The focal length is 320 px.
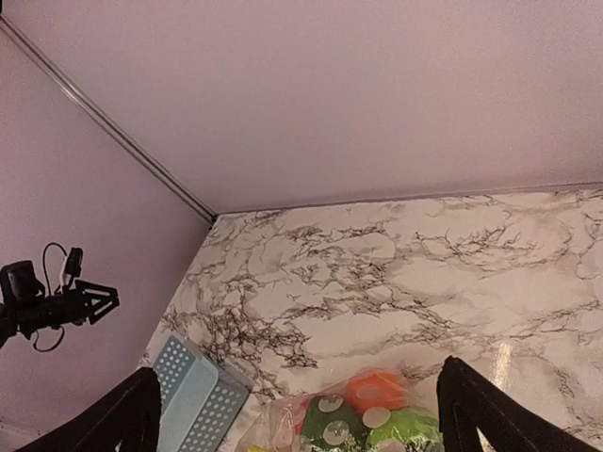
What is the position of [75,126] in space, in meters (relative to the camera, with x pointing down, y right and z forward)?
(-0.274, -0.616, 0.747)

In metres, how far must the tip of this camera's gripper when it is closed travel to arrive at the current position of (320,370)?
0.401

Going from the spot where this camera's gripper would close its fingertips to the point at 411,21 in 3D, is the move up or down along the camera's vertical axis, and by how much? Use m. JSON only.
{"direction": "up", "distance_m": 0.292}

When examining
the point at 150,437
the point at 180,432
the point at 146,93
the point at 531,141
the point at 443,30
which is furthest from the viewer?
the point at 146,93

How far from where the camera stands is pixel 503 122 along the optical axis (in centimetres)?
36.6

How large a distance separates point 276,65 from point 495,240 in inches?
16.48

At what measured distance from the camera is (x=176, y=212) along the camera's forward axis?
38.59 inches

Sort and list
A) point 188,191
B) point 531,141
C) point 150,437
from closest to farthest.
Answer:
point 150,437 → point 531,141 → point 188,191

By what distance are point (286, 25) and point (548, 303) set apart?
50.0cm

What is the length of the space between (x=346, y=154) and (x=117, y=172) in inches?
26.20

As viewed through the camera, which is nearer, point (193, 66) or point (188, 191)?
point (193, 66)

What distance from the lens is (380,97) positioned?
435 millimetres

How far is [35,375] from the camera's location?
0.611 meters

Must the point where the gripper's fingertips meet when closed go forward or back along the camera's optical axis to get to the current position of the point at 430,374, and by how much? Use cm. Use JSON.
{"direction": "forward", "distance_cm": 26.1}

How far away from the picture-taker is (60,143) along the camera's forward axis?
2.346 feet

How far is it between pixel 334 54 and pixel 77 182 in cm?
74.7

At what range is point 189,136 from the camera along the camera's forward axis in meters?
0.723

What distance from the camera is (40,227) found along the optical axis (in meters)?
0.670

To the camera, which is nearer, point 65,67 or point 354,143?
point 354,143

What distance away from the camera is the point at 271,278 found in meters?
0.657

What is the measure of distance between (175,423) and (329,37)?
73.4cm

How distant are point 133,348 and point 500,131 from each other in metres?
1.018

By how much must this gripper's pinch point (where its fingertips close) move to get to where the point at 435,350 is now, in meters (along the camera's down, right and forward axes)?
(0.112, 0.181, 0.276)

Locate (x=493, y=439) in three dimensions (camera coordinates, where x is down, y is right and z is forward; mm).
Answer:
(56, 52, 61)

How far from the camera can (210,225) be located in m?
1.063

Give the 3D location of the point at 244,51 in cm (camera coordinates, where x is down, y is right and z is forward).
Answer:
(-27.2, -7.8, 45.9)
